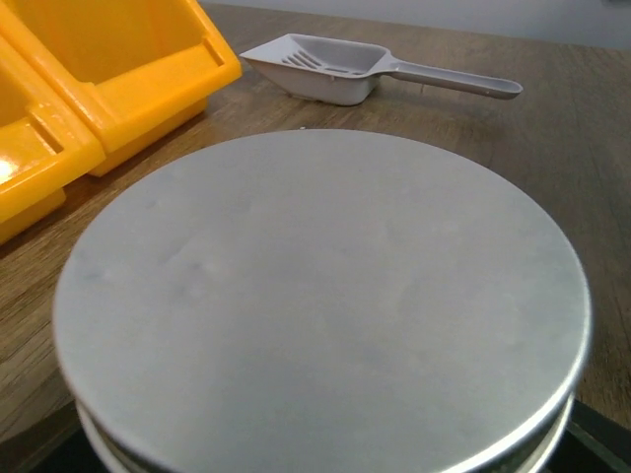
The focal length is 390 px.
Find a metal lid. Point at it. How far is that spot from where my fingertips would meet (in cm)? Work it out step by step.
Where the fingertips would meet: at (322, 380), depth ≈ 9.5 cm
Metal lid: at (318, 301), depth ≈ 5.6 cm
Forward = object depth − fingertip depth = 5.6 − 9.5 = -3.9 cm
Right of the fingertips ≈ -0.1 cm
Down from the fingertips ≈ -2.6 cm
Total distance = √(forward² + right² + down²) = √((-3.9)² + (-0.1)² + (-2.6)²) = 4.7 cm
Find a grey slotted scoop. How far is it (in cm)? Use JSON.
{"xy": [349, 61], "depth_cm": 33.0}
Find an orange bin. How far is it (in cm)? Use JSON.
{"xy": [105, 58], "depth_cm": 26.2}
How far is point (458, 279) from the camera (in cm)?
5.7
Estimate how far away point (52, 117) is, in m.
0.147
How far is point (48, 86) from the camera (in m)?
0.149
